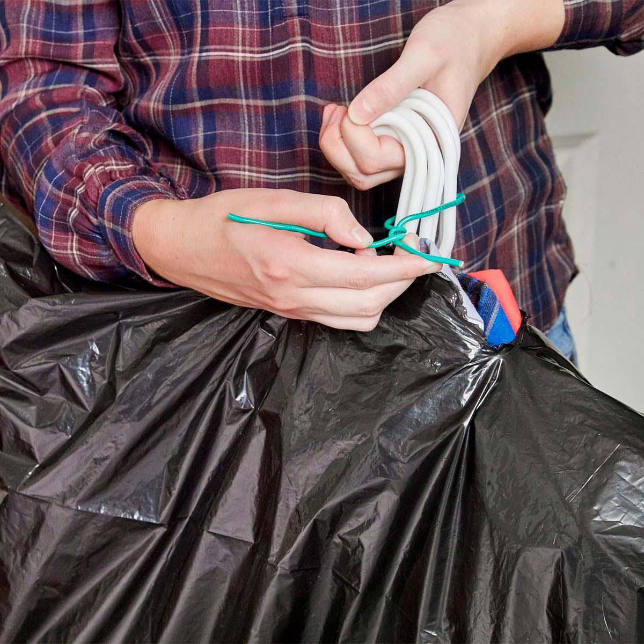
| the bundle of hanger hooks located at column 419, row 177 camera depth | 0.529 metres |
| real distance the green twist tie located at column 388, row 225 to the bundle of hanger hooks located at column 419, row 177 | 0.032 metres |
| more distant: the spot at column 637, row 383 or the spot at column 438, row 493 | The spot at column 637, row 383 |
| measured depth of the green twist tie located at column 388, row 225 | 0.537 metres |
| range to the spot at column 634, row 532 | 0.479 metres |
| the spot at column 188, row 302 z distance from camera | 0.576 metres |
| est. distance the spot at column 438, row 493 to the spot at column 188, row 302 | 0.187 metres |
